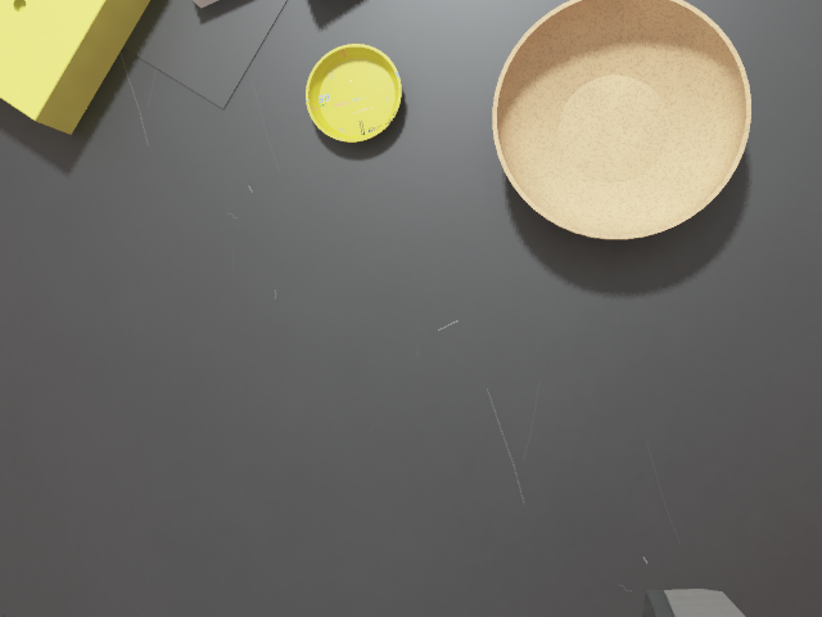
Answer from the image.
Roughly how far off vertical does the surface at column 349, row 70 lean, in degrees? 90
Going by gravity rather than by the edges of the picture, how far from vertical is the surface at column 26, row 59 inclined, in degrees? 90
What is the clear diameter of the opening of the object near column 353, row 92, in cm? 4.7
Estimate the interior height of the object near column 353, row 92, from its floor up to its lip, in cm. 0.8
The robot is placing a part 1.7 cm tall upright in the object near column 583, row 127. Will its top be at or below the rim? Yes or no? Yes.
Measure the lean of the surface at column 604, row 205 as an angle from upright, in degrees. 60
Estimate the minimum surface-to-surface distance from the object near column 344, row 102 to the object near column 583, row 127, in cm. 5.2
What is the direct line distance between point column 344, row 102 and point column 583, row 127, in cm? 12.3
